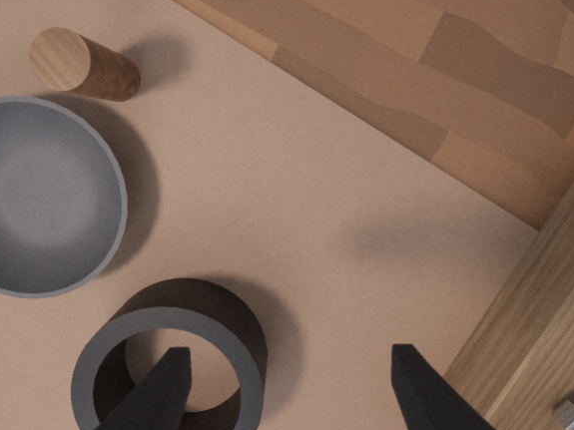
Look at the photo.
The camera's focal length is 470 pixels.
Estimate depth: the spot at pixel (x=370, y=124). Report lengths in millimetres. 269 mm
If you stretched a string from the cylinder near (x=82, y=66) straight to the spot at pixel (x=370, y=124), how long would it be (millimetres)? 152 mm
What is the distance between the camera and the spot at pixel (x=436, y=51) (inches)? 10.3 in
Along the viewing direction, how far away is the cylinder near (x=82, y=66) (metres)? 0.196 m
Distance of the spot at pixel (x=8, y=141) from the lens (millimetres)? 262 mm
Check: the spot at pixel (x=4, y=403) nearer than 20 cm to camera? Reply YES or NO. NO
